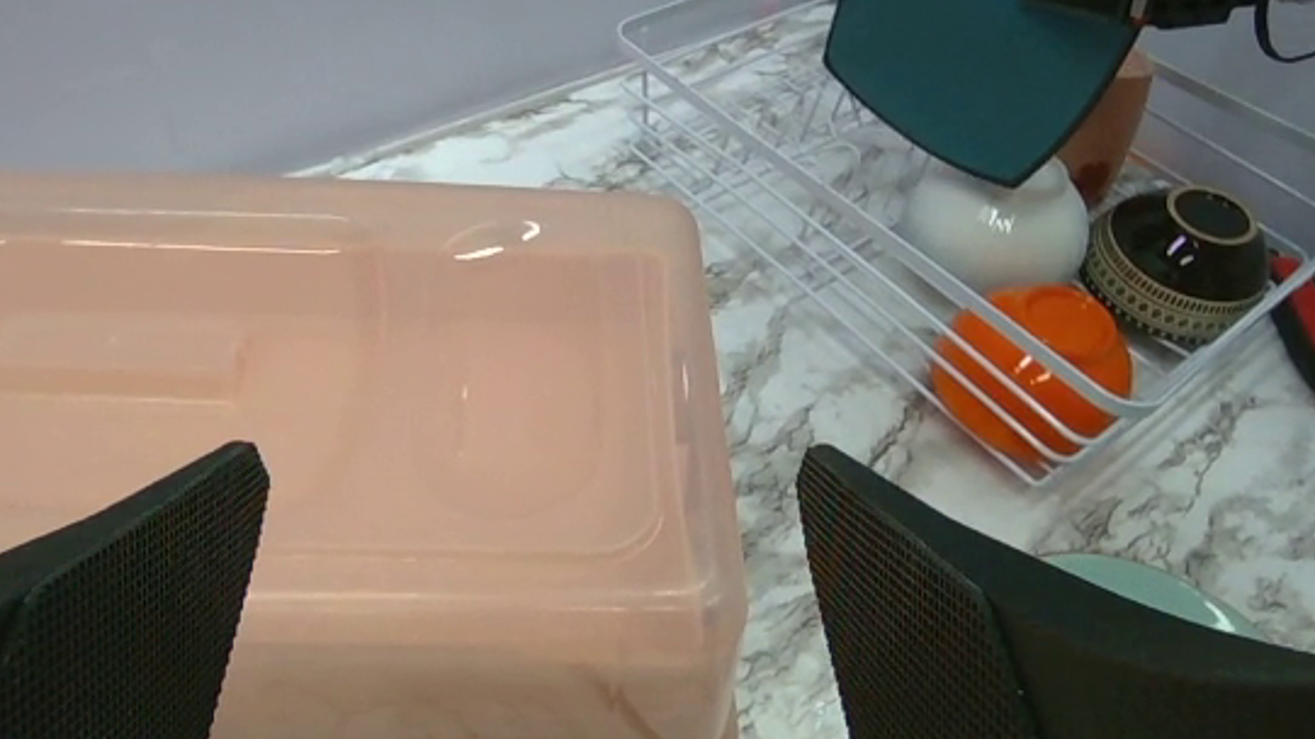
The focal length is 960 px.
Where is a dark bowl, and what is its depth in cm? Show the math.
Pixel: (1177, 261)
Edge pixels: (1121, 202), (1238, 319)
Span in pixels = √((1238 − 1121)² + (319 − 202)²) = 165 px
Real span ≈ 9.9 cm
Depth = focal length × real span / span in pixels = 960 × 9.9 / 165 = 57.6 cm
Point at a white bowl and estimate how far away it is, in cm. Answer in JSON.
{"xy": [992, 237], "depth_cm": 58.7}
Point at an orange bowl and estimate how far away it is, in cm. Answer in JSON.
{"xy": [1075, 324], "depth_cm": 51.7}
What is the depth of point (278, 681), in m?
0.274
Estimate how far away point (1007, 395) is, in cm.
51.8
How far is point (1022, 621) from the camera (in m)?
0.080
